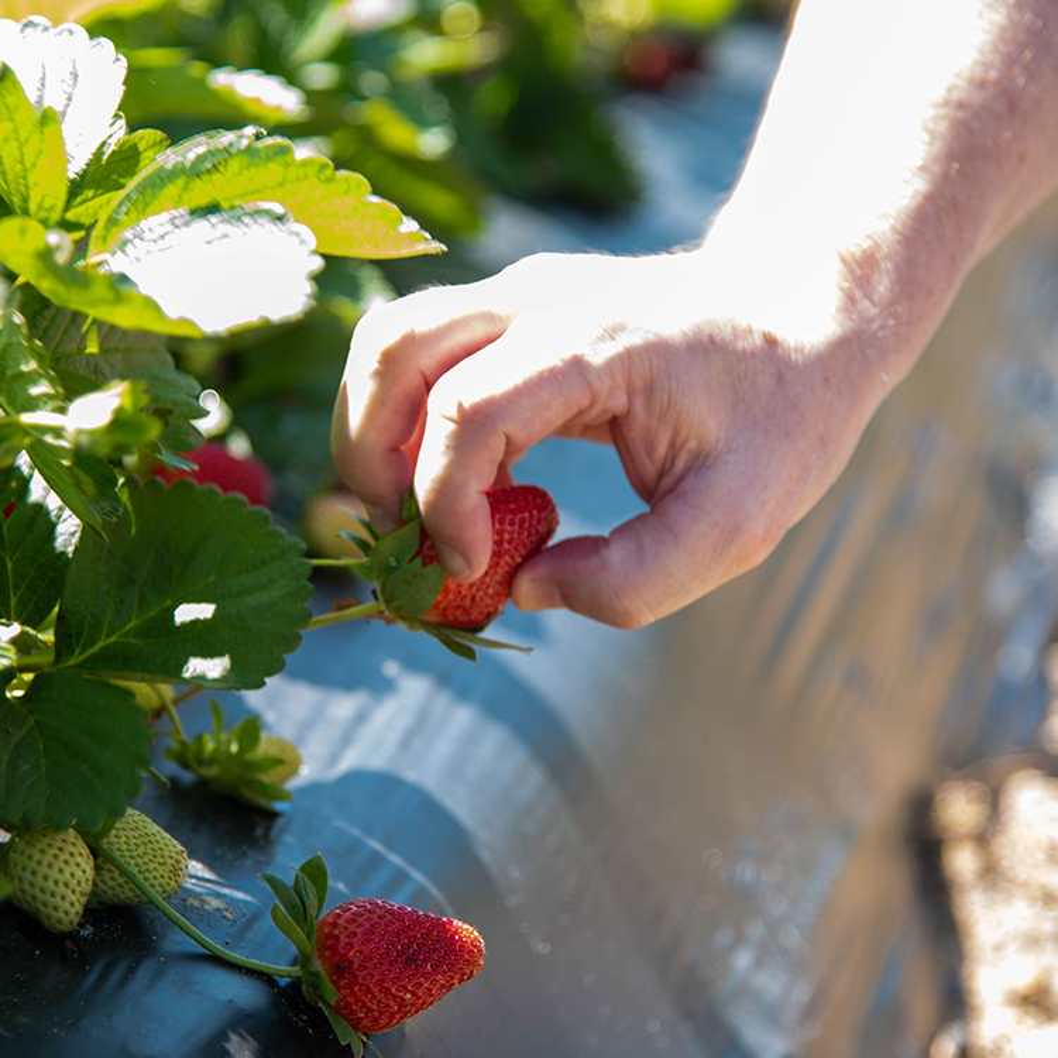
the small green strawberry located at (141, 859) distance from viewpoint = 39.8 cm
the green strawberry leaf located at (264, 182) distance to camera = 35.0 cm
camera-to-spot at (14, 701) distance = 37.8 cm
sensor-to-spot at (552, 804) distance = 55.8 cm
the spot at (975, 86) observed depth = 51.1 cm
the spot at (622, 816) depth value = 58.5 cm
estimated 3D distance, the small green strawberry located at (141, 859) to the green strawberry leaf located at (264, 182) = 16.7 cm
